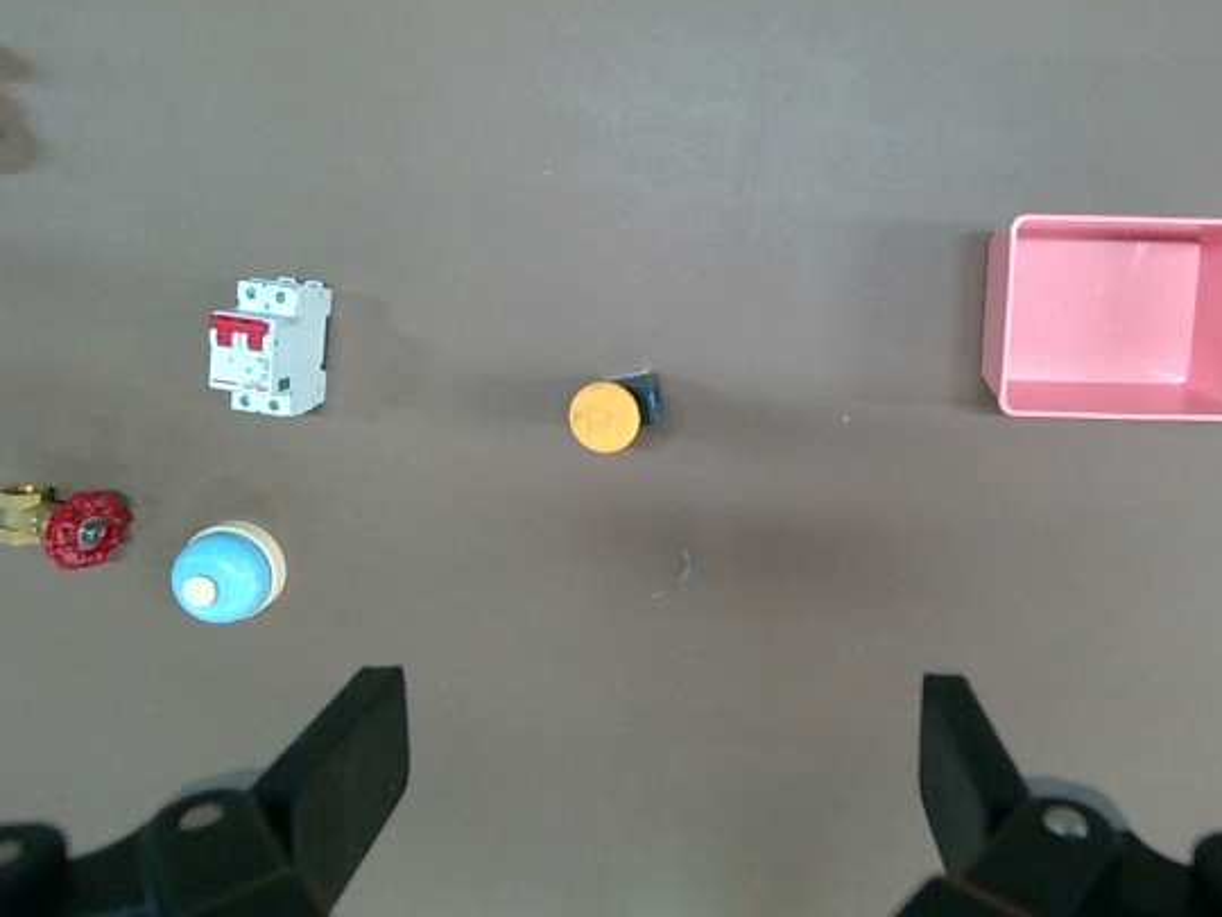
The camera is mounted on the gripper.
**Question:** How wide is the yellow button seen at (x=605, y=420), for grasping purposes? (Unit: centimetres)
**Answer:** 4.0

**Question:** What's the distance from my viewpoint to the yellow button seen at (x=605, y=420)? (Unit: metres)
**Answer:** 0.478

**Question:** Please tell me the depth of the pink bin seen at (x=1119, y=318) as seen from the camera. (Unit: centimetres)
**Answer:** 53.9

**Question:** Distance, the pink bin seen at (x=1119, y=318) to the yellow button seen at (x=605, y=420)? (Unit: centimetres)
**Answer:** 32.0

